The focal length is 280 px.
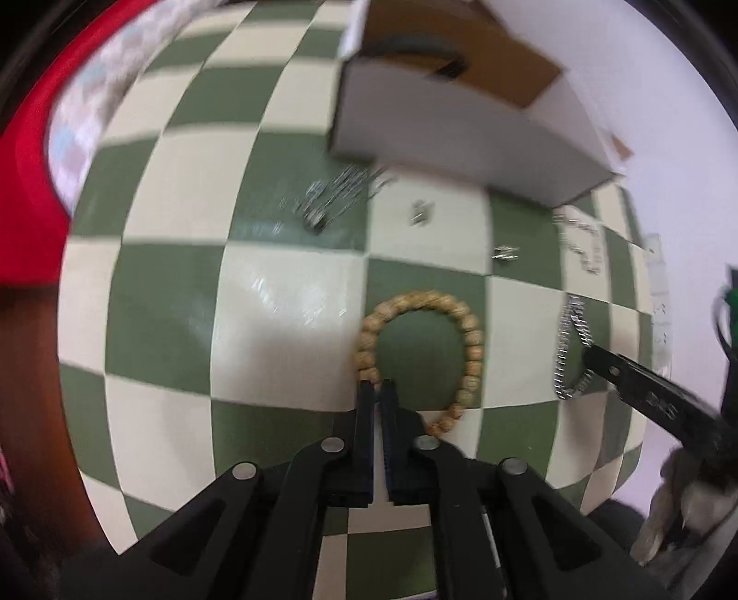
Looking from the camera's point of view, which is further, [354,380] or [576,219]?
[576,219]

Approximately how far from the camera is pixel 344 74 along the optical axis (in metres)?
0.092

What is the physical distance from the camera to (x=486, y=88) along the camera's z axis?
18.2 cm

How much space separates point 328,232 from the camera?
15.0 cm

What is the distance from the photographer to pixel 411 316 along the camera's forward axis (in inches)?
6.15

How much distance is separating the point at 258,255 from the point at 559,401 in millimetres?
233

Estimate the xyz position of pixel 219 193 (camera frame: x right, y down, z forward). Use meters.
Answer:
(-0.089, -0.071, 0.138)

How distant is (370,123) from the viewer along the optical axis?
126 mm

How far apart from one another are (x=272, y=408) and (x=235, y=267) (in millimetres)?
78

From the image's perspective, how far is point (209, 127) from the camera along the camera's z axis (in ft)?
0.452

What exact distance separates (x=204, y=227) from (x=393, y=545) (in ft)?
0.762

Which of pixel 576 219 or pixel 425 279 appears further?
pixel 576 219

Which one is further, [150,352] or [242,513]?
[150,352]

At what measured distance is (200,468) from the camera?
0.405 feet

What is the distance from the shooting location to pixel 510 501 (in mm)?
49

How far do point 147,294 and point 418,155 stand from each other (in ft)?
0.595

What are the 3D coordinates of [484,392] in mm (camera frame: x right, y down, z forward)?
(71, 49, 163)
